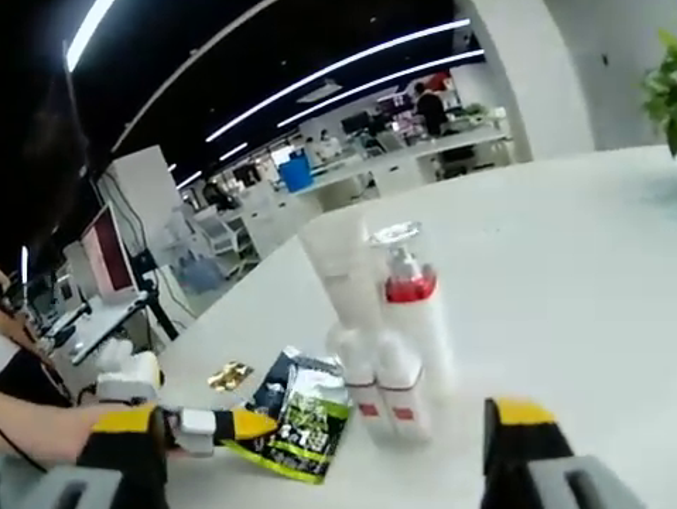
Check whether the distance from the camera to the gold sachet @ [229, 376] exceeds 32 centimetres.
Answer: Yes.
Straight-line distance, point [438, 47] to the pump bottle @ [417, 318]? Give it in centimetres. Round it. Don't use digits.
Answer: Five hundred seventy-eight centimetres.
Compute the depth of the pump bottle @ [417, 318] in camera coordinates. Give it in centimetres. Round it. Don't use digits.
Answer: Twenty-one centimetres.
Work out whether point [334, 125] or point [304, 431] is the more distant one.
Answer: Point [334, 125].
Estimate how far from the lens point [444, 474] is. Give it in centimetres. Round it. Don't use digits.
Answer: Seventeen centimetres.
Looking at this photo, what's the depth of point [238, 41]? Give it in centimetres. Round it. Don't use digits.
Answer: Two hundred sixty centimetres.
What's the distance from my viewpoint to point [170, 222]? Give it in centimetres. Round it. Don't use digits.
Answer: Three hundred seventy-five centimetres.
